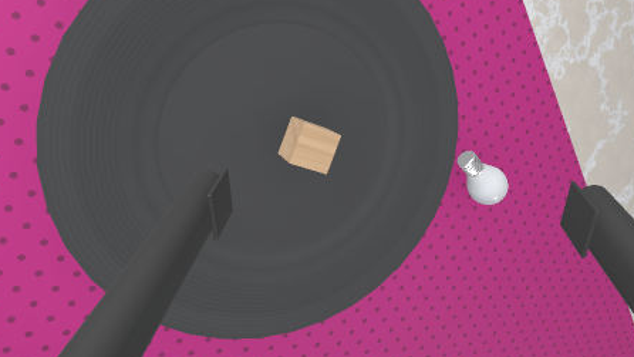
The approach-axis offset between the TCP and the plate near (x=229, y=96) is 3.8 inches.
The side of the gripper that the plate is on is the left.
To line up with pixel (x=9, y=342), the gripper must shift left.
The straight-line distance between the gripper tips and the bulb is 6.9 inches.
